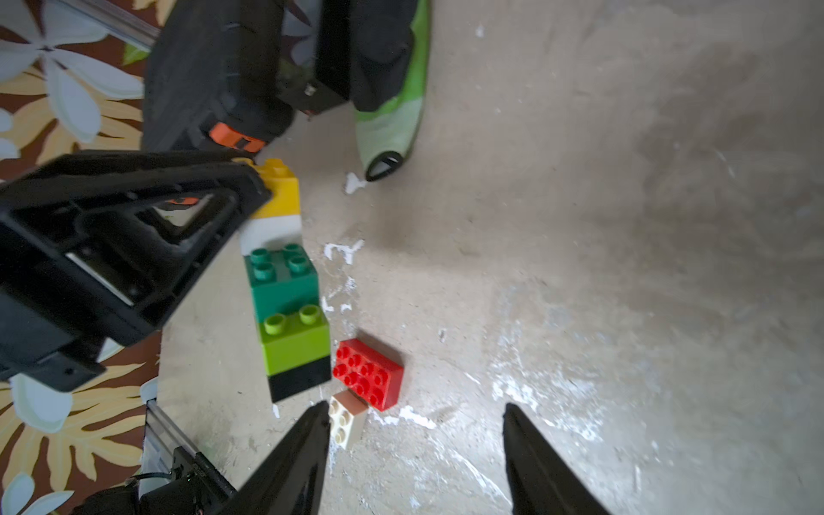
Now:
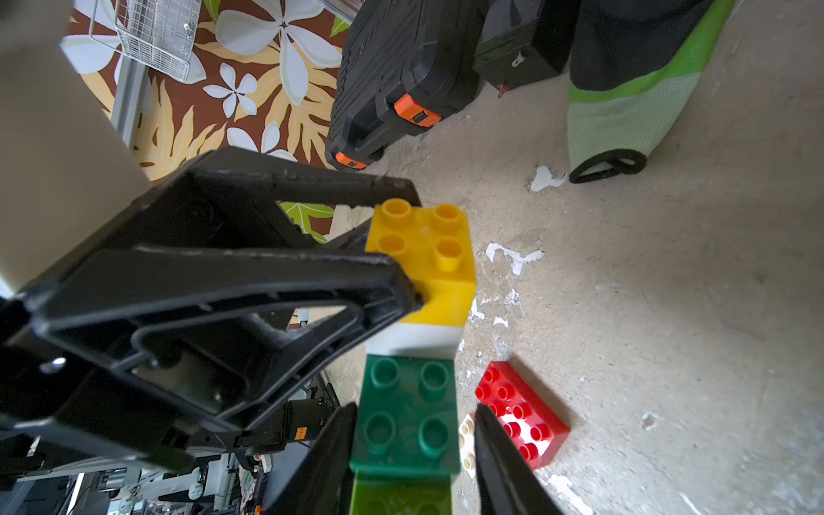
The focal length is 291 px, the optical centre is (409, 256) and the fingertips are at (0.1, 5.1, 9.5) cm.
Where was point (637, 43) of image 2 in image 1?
[385, 78]
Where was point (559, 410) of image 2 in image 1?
[394, 356]
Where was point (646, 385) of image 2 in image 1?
[436, 311]
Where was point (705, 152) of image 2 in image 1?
[434, 148]
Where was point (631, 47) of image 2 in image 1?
[382, 81]
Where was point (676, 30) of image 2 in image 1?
[399, 70]
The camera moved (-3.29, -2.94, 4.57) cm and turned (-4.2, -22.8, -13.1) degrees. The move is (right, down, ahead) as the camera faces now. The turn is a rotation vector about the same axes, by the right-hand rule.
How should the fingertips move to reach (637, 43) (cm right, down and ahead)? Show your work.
Match in image 1: (385, 78)
Lens distortion: small, but non-square pixels can throw off triangulation
Depth by eye ≈ 18.6 cm
Right of the camera ≈ 14.7 cm
Down from the camera ≈ -12.7 cm
From the fingertips = (right, down, depth) − fingertips = (14.7, -12.7, 18.6) − (0.1, 5.1, 9.5) = (14.6, -17.8, 9.1) cm
Between the fingers? no
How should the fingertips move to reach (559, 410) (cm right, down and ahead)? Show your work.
Match in image 1: (394, 356)
Lens distortion: small
With the camera's turn undone = (394, 356) rotated by (4.2, 22.8, 13.1) degrees = (491, 344)
Shift in x = 491 − 559 = -68 px
Pixels from centre = 491 − 409 = 82 px
Depth = (focal length × move right − pixels from centre × move ahead) / shift = (291 × (-3.29) − 82 × 4.57) / (-68) = (-957.39 − 374.74) / (-68) = -1332.13 / (-68) = 19.6 cm
Right of the camera ≈ 10.1 cm
Down from the camera ≈ 9.7 cm
From the fingertips = (right, down, depth) − fingertips = (10.1, 9.7, 19.6) − (0.1, 5.1, 9.5) = (10.0, 4.6, 10.1) cm
Between the fingers? no
